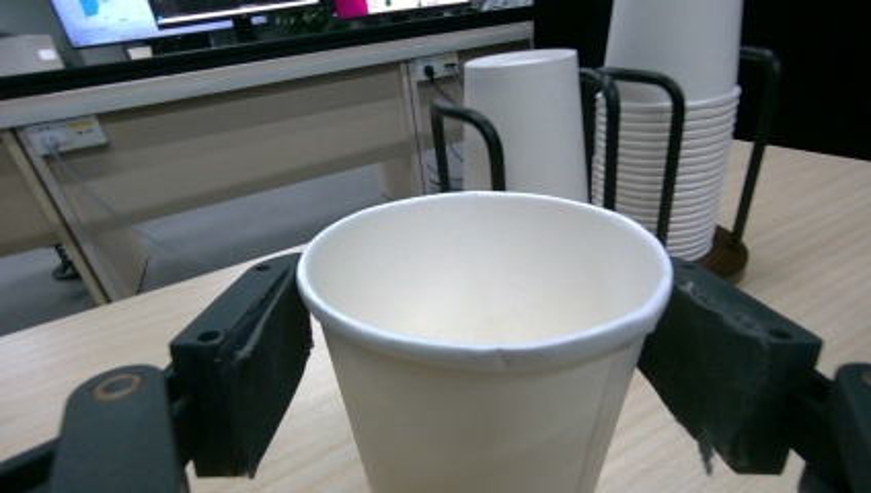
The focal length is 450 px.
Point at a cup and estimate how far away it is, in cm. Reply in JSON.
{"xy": [485, 294], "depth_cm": 11.6}
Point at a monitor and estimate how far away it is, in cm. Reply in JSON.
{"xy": [97, 21], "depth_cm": 303.5}
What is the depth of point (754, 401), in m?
0.064
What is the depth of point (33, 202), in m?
1.225
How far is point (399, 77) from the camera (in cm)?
150.9
